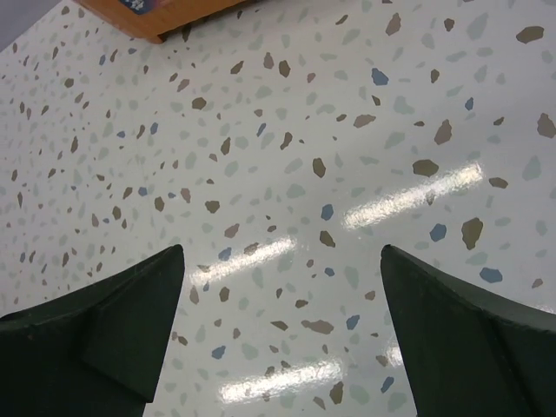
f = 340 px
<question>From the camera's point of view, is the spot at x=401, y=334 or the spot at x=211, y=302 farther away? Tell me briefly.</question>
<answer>The spot at x=211, y=302.</answer>
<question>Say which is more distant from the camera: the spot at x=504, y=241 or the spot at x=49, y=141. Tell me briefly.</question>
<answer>I'd go with the spot at x=49, y=141.</answer>
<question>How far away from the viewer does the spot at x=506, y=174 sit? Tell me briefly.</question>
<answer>About 27.5 cm from the camera.</answer>
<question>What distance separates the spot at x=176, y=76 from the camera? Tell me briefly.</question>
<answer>42.5 cm.</answer>
